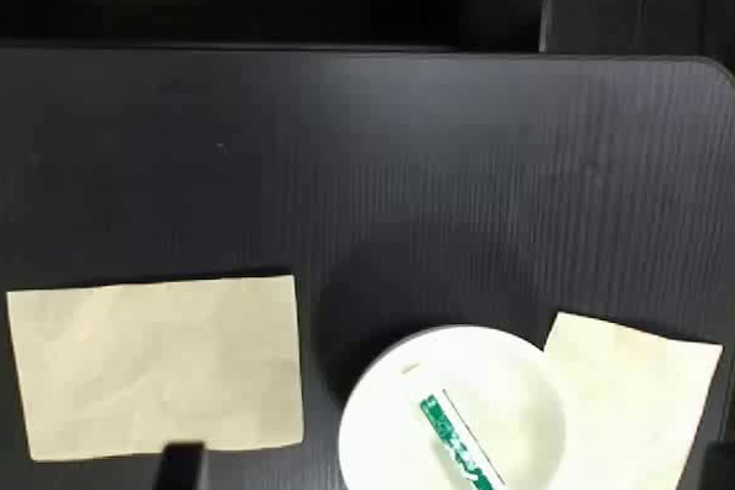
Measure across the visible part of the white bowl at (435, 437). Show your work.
True size ≈ 13.0 cm
Edges: (338, 437), (566, 437)
Apparent size = 566 - 338 = 228 px
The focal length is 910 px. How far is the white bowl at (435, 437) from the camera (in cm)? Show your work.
Distance = focal length · true size / apparent size = 910 · 13.0 / 228 = 51.9 cm
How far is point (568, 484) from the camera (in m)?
0.572
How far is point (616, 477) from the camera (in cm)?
57.2
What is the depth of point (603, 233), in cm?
51.6
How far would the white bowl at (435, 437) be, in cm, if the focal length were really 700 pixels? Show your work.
Distance = focal length · true size / apparent size = 700 · 13.0 / 228 = 39.9 cm
